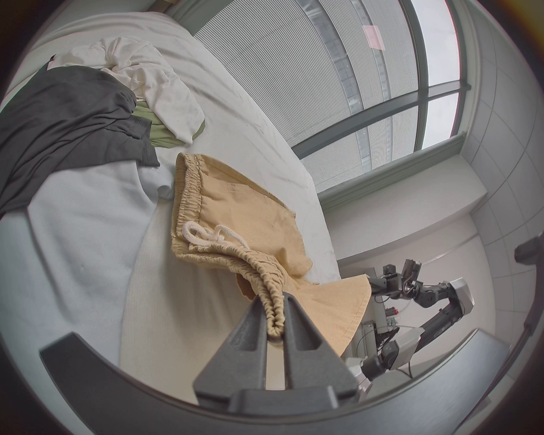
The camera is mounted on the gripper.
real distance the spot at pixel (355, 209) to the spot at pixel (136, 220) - 224.7 centimeters
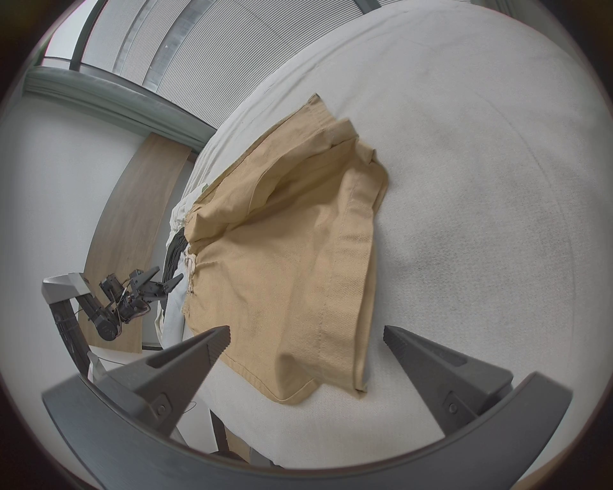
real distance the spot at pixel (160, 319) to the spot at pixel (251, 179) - 87.5 centimeters
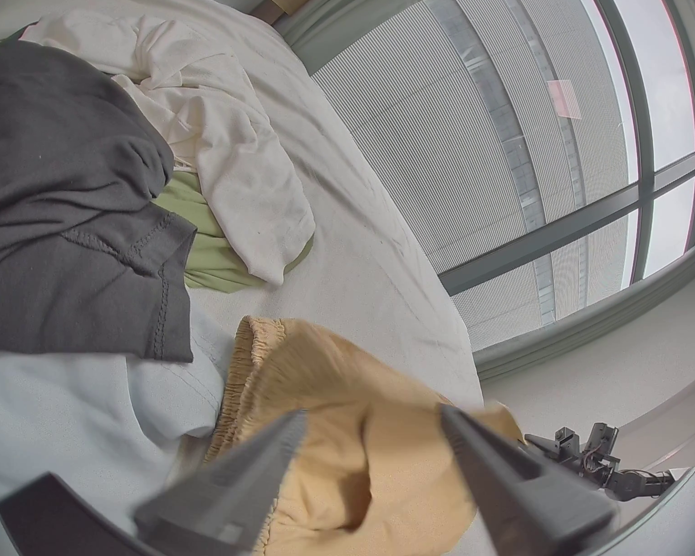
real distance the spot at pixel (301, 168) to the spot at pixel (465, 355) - 105.3 centimeters
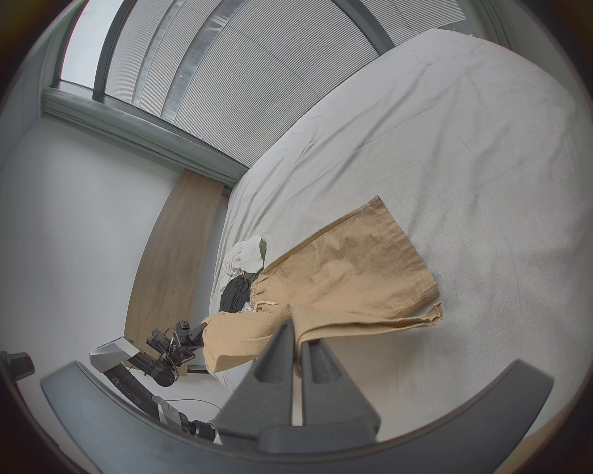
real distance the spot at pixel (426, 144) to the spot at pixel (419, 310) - 34.9 centimeters
